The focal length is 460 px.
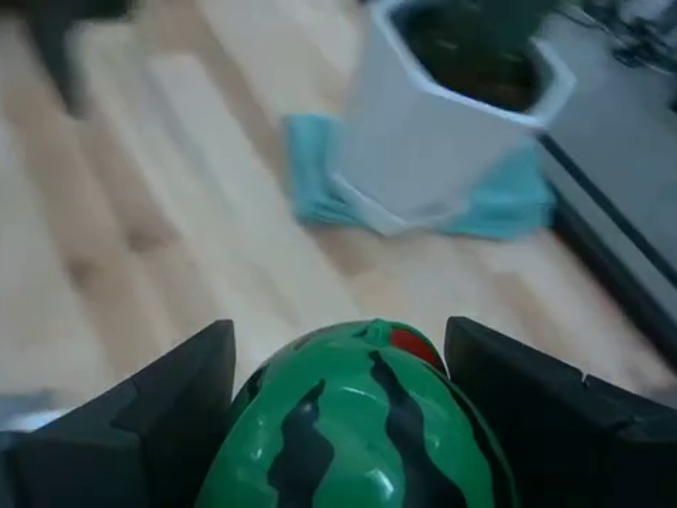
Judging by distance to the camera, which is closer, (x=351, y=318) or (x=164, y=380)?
(x=164, y=380)

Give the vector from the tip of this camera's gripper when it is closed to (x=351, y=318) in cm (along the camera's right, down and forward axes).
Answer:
(0.8, 2.9, 23.5)

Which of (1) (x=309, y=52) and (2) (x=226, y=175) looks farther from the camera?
(1) (x=309, y=52)

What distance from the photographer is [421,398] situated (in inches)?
2.69

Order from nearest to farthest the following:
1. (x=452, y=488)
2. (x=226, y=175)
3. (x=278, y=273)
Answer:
(x=452, y=488)
(x=278, y=273)
(x=226, y=175)

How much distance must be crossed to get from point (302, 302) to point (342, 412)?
0.275 meters

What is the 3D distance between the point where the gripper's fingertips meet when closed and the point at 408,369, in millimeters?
38

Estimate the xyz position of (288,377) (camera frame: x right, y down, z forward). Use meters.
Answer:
(-0.008, 0.019, 0.071)

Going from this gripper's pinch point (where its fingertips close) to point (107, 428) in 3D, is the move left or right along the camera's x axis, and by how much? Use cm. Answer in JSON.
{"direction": "left", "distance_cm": 3.0}

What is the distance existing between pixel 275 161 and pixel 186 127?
81 mm

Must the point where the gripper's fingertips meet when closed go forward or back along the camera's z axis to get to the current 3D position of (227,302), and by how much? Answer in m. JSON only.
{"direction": "forward", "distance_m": 0.211}

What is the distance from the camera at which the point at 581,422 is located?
6.6 centimetres

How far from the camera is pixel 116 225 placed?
322mm

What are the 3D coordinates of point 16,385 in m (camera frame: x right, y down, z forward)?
(-0.192, 0.079, 0.254)

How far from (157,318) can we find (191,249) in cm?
5.8

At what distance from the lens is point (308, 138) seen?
15.35 inches

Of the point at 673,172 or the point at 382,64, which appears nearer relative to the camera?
the point at 382,64

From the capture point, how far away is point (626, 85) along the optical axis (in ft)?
7.778

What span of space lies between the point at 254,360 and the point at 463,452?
257 mm

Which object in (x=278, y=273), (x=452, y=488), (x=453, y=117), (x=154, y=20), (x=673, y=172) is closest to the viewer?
(x=452, y=488)

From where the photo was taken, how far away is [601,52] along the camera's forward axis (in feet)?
8.045

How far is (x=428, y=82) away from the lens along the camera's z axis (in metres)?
0.268

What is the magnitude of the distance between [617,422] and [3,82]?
1.483 feet

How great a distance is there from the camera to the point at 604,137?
2.073 metres

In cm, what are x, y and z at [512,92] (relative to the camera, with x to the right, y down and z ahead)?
(11.0, -10.3, 30.1)

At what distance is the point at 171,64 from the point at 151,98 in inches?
1.90

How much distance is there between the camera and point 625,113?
2230mm
